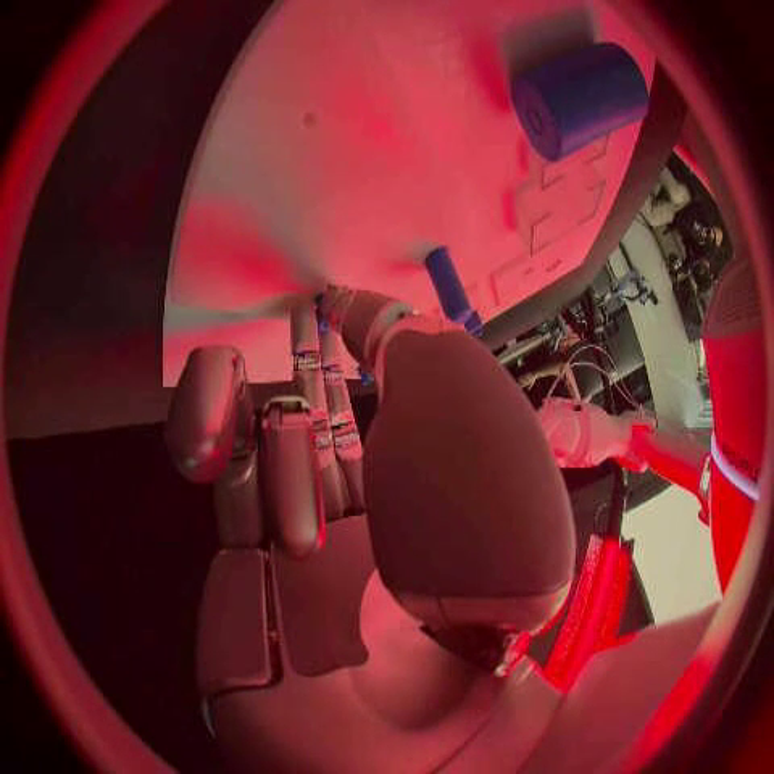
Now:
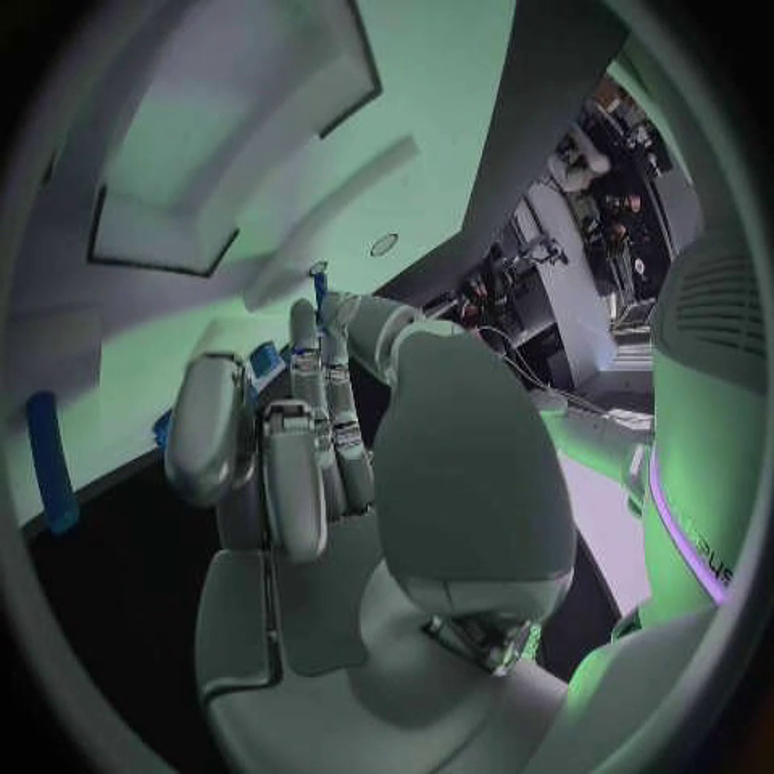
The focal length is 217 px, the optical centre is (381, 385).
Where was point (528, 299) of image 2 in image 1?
[619, 338]
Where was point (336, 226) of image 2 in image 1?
[546, 253]
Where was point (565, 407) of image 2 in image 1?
[650, 424]
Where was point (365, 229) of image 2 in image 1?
[551, 258]
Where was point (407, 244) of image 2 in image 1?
[556, 270]
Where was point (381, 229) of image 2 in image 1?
[555, 259]
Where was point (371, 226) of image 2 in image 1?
[553, 257]
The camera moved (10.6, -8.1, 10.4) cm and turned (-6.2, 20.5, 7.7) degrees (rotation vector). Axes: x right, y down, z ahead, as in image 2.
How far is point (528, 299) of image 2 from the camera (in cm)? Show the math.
In image 1: (619, 338)
Lens distortion: too large to triangulate
Depth by eye ≈ 119.9 cm
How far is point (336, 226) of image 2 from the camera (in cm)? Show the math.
In image 1: (546, 253)
Lens distortion: too large to triangulate
Depth by eye ≈ 9.6 cm
